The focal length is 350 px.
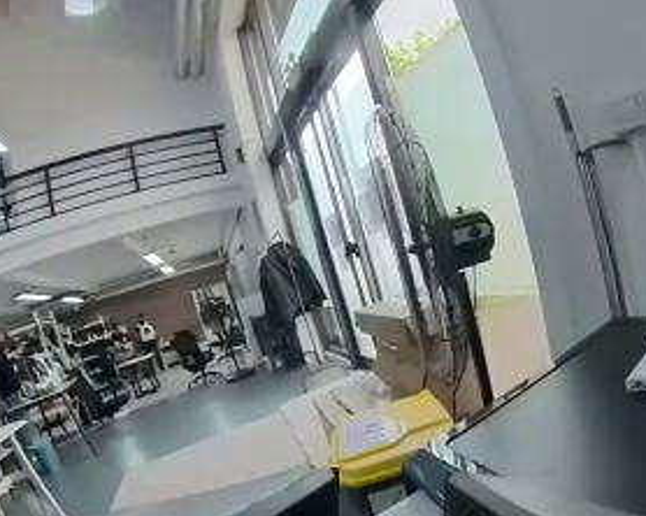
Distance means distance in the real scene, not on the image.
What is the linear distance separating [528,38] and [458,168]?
813mm

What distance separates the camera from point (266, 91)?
12.391 ft

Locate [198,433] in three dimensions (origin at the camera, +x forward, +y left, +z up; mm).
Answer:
(3084, 1226, -1613)

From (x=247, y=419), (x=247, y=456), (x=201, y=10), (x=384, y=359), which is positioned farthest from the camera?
(x=201, y=10)

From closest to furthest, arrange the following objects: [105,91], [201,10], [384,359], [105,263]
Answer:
[384,359], [201,10], [105,91], [105,263]

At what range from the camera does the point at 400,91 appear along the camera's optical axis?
177.2 cm

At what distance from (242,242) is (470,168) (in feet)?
13.809

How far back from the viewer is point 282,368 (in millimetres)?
4312

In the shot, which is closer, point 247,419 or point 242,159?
point 247,419

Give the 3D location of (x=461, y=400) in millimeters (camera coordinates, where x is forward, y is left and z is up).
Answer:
(1042, -450, -475)

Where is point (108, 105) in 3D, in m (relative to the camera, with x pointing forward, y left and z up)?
(4.397, 2.904, 2.042)

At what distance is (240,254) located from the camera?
519.9 centimetres

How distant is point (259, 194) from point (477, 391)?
3544mm

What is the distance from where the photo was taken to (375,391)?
61.11 inches

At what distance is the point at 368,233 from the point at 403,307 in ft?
3.452

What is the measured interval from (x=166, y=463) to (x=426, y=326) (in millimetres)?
2653

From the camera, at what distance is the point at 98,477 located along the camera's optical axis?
9.120ft

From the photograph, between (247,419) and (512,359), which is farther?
(247,419)

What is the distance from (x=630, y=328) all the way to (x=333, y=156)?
93.57 inches

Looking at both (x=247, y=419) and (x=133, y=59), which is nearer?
(x=247, y=419)

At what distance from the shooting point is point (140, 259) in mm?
5640

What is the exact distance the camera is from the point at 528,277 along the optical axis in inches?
49.47

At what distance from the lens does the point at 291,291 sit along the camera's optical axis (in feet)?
10.732
